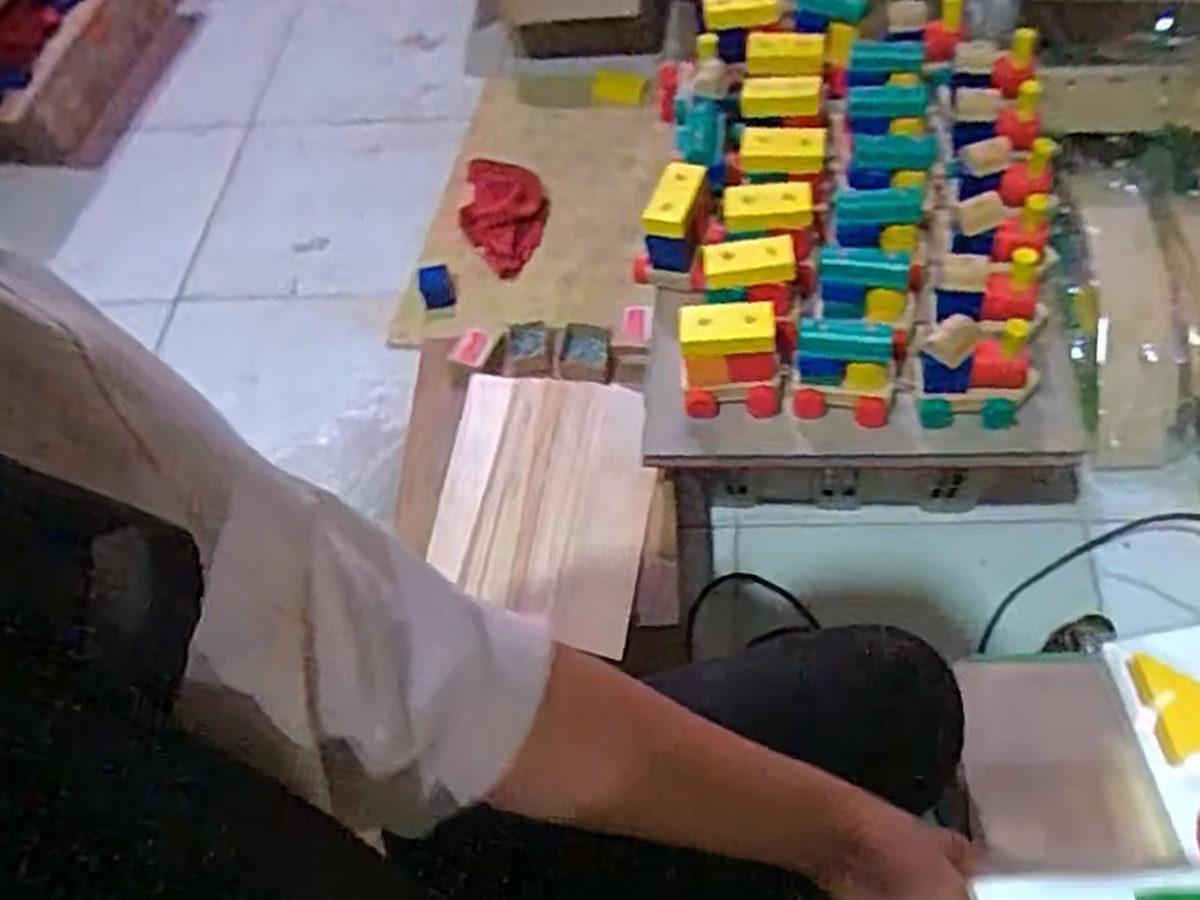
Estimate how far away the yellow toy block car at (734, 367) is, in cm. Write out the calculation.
Edges: (710, 303), (710, 418)
Physical size ≈ 10.5 cm
Apparent size = 418 - 303 = 115 px
Focal length ≈ 920 px
Depth = focal length * physical size / apparent size = 920 * 10.5 / 115 = 84.0 cm
